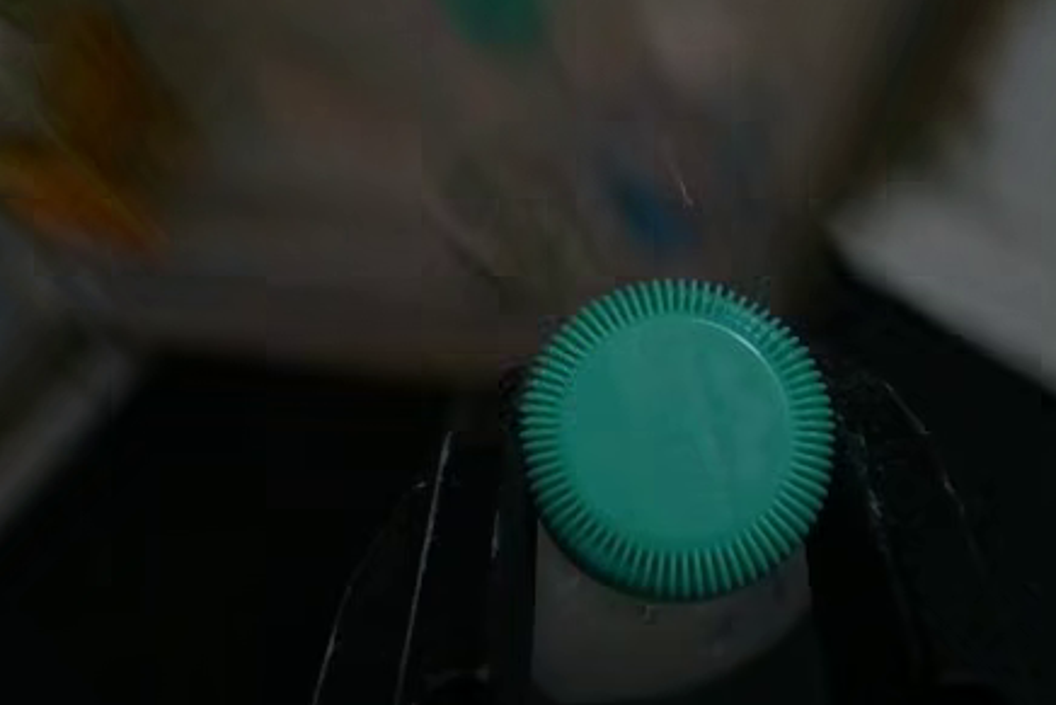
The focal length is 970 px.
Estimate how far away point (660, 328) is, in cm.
9.3
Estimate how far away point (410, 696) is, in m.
0.069
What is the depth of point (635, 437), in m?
0.087
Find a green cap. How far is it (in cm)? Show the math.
Pixel: (679, 434)
Edge pixels: (675, 282), (675, 599)
Size in pixels = 599 - 282 = 317 px
Real size: about 3.0 cm
Distance from the camera = focal length * real size / size in pixels = 970 * 3.0 / 317 = 9.2 cm
